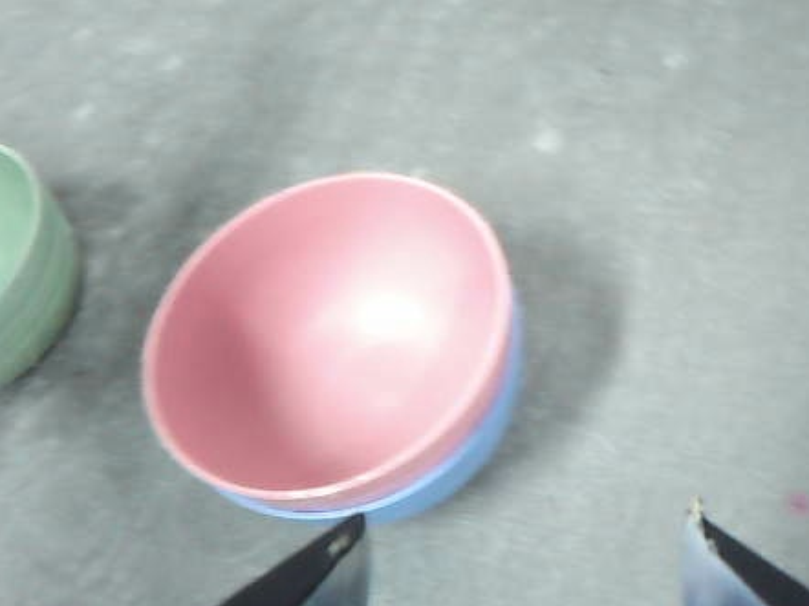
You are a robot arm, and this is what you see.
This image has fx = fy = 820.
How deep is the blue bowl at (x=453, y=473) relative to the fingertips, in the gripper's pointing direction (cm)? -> 15.9 cm.
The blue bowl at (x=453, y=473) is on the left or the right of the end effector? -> Left.
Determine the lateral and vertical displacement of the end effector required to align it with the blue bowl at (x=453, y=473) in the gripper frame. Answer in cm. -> 2.7 cm to the left / 7.4 cm down.
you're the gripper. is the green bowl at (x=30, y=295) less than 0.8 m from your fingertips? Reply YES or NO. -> YES.
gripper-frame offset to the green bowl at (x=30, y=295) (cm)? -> 24.1 cm to the left / 3.8 cm down / 27.5 cm forward.
